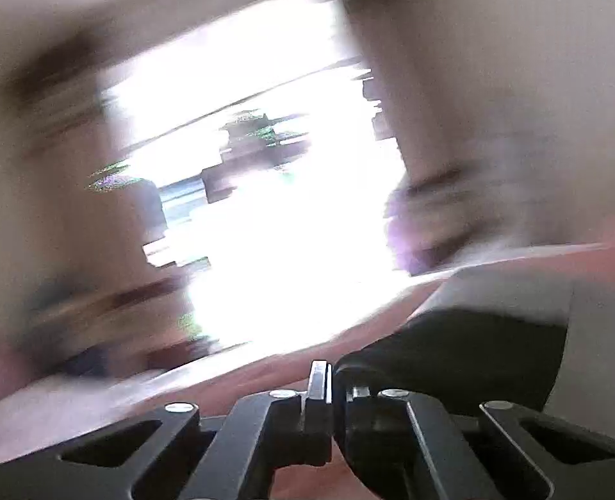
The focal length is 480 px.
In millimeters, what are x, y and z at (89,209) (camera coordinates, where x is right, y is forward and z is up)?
(-1167, 2370, 222)

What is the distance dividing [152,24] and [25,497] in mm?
2856

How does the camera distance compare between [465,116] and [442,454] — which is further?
[465,116]

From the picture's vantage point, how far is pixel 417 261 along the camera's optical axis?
87.84 inches

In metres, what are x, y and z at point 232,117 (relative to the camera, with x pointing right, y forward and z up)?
(-0.476, 2.918, 0.830)

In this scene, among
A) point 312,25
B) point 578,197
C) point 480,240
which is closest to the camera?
point 578,197

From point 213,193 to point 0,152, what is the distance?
4.660 feet

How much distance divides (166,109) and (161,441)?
3.148m

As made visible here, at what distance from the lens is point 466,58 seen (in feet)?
7.300

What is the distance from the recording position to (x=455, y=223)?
7.199ft

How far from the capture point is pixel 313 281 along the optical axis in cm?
298.1

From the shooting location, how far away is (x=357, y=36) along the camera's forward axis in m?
2.290

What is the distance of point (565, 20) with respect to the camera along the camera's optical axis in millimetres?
1356

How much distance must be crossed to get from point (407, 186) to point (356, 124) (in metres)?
0.795

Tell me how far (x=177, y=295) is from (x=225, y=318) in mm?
416

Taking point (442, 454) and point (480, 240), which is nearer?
point (442, 454)

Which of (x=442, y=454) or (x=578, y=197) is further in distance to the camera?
(x=578, y=197)

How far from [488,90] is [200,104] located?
1.748 meters

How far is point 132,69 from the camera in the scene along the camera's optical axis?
8.367 ft

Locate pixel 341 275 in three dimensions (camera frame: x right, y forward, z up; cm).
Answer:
(20.9, 293.6, -15.9)

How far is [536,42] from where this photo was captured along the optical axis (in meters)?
1.594

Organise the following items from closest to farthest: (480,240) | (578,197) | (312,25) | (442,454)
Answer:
(442,454) < (578,197) < (480,240) < (312,25)

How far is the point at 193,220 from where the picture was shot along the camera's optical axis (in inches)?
121.52
